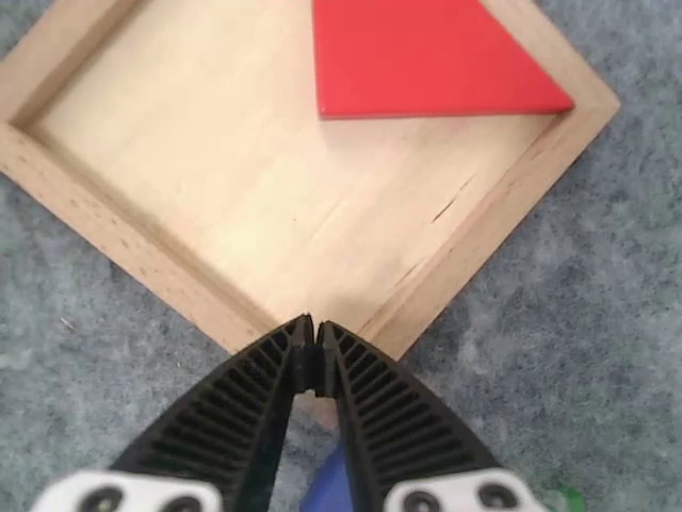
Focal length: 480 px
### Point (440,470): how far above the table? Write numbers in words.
six centimetres

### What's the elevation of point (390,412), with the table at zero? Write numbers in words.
five centimetres

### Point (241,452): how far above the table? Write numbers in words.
six centimetres

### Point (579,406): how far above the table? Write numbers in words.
zero centimetres

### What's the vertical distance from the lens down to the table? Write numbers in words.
fourteen centimetres

